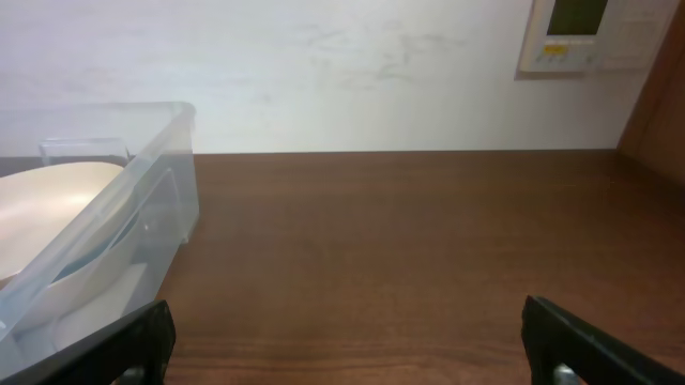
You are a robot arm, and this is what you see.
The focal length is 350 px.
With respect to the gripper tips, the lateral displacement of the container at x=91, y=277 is 16.0 cm left.
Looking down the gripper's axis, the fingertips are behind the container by 10.5 cm.
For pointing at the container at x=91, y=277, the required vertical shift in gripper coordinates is down.
